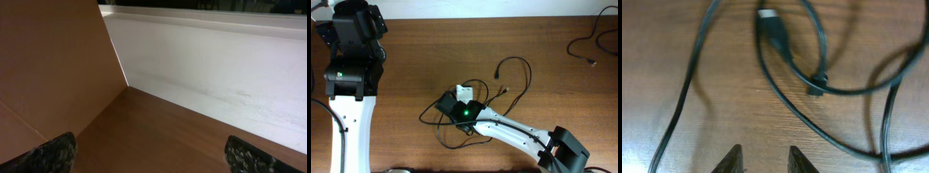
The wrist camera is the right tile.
Need depth of pixel column 883, row 76 from the camera.
Answer:
roughly 17.8 centimetres
Give the depth of pixel column 870, row 138 relative to the camera.
Answer:
roughly 18.0 centimetres
Determine the distance from pixel column 838, row 139 to the small black plug at column 815, row 92.
Answer:
roughly 5.0 centimetres
